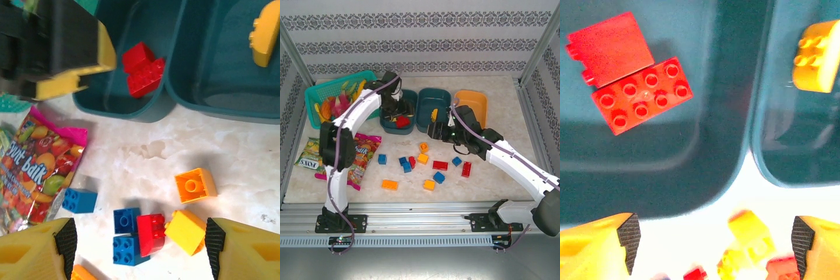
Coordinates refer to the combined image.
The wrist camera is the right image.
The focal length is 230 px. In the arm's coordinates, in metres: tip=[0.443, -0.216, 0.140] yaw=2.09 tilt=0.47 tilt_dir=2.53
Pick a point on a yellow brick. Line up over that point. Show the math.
Yellow brick: pixel (820, 55)
Going straight down, the gripper lands at: (659, 150)
Gap right in the picture: about 0.137 m
Gap up in the picture: about 0.080 m
Picture right, in the arm's axes = (cos(yaw), sin(yaw)) = (cos(2.09), sin(2.09)) = (-0.496, 0.868)
Picture up, in the arm's axes = (-sin(yaw), cos(yaw)) = (-0.868, -0.496)
Move = gap right * picture right + gap up * picture up = 0.137 * (-0.496, 0.868) + 0.080 * (-0.868, -0.496) = (-0.137, 0.079) m
New position = tip + move = (0.443, -0.216) + (-0.137, 0.079) = (0.306, -0.137) m
Length of the move = sqrt((-0.137)^2 + 0.079^2) = 0.158 m
Lined up already (within 0.02 m)? 0.158 >= 0.02, so no
